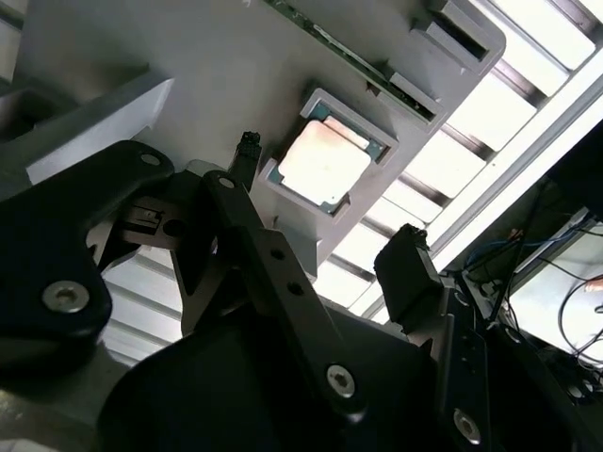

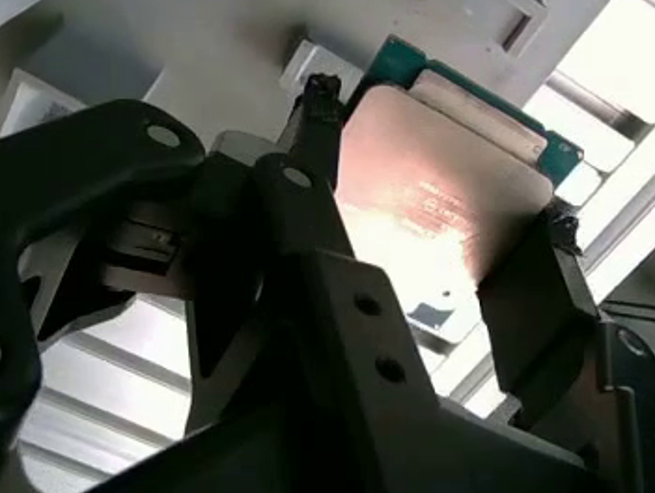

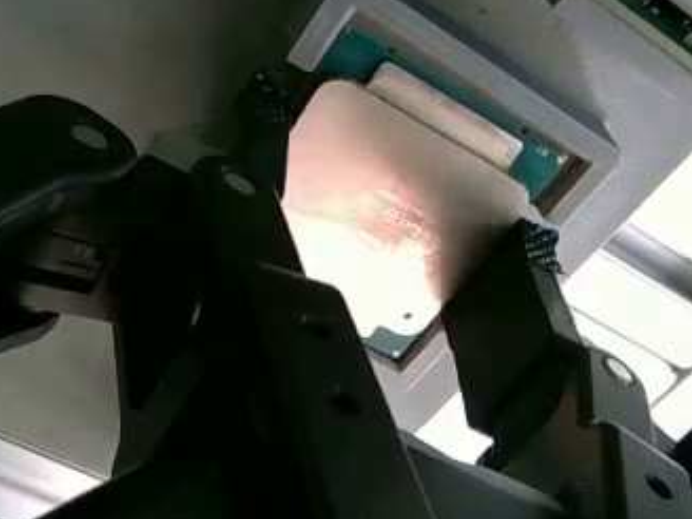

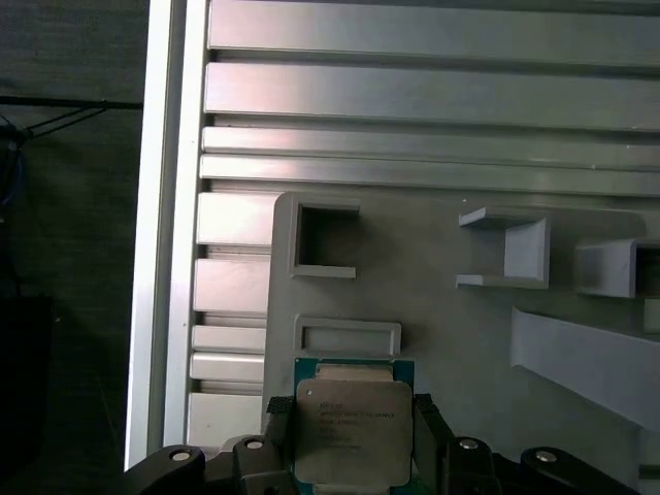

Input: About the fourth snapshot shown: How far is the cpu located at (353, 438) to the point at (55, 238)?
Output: The segment joining the cpu located at (353, 438) and the point at (55, 238) has a length of 122.2 cm.
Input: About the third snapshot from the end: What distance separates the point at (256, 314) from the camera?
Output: The scene depth at the point at (256, 314) is 9.5 cm.
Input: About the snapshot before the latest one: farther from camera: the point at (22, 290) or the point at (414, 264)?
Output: For the point at (22, 290) versus the point at (414, 264), the deeper object is the point at (414, 264).
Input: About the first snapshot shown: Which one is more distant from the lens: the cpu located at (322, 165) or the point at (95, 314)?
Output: Between the cpu located at (322, 165) and the point at (95, 314), the more distant from the lens is the cpu located at (322, 165).
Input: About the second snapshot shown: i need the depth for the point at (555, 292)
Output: Along the camera's viewing axis, the point at (555, 292) is 13.2 cm out.
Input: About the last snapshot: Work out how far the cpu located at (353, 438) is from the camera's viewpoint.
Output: The cpu located at (353, 438) is at a depth of 14.8 cm.
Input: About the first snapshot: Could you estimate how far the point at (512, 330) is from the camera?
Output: Seen from the camera, the point at (512, 330) lies at a depth of 10.9 cm.
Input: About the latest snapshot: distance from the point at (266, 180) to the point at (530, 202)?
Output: Going straight from the point at (266, 180) to the point at (530, 202) covers 16.0 cm.
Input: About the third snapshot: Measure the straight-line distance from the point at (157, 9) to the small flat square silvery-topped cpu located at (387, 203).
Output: The real-world distance between the point at (157, 9) and the small flat square silvery-topped cpu located at (387, 203) is approximately 5.1 cm.
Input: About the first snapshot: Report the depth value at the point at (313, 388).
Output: As far as I can tell, the point at (313, 388) is 6.0 cm from the camera.
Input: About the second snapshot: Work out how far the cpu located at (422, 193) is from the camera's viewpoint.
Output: Looking through the camera, the cpu located at (422, 193) is about 14.2 cm away.
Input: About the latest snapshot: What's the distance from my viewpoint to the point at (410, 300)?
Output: The depth of the point at (410, 300) is 23.5 cm.
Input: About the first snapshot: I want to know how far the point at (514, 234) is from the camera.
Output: The estimated depth of the point at (514, 234) from the camera is 126.0 cm.
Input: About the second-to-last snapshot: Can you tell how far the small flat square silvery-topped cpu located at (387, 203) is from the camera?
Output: The small flat square silvery-topped cpu located at (387, 203) appears at a camera distance of 14.2 cm.
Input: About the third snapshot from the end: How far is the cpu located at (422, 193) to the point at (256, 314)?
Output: The straight-line distance between the cpu located at (422, 193) and the point at (256, 314) is 5.8 cm.
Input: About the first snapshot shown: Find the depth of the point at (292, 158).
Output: The scene depth at the point at (292, 158) is 21.3 cm.
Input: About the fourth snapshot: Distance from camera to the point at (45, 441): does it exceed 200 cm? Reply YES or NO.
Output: NO
